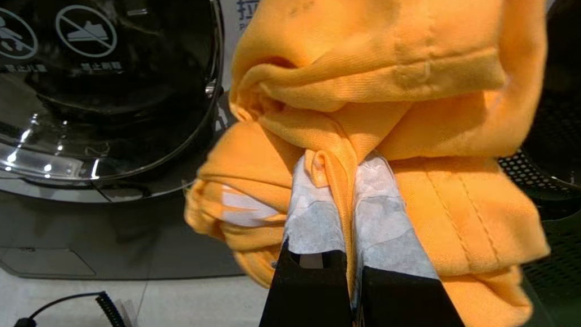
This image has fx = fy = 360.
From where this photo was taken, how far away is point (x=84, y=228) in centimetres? Maybe 60.1 centimeters.
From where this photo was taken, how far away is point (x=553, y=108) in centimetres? Maybe 38.4 centimeters.
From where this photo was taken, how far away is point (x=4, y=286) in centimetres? Maybe 76.1 centimeters.
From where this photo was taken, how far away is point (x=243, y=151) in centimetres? Maybe 15.2 centimeters.
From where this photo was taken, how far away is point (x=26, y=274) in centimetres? Maybe 74.3 centimeters.
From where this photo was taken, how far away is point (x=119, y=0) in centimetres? Maybe 34.2 centimeters.
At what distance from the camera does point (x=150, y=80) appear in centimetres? Roughly 40.5 centimeters from the viewpoint.
